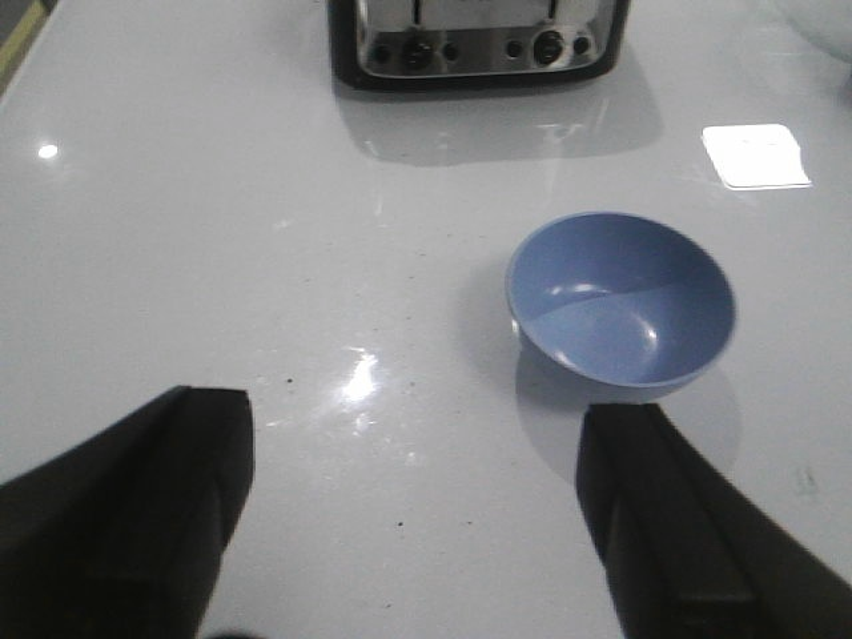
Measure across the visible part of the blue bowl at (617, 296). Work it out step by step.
Physical size ≈ 13.1 cm
Opposite edges: (508, 268), (731, 332)
Size in the image = √((731 - 508)² + (332 - 268)²) = 232 px
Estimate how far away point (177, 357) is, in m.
0.426
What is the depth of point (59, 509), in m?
0.074
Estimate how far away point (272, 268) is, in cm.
47.5
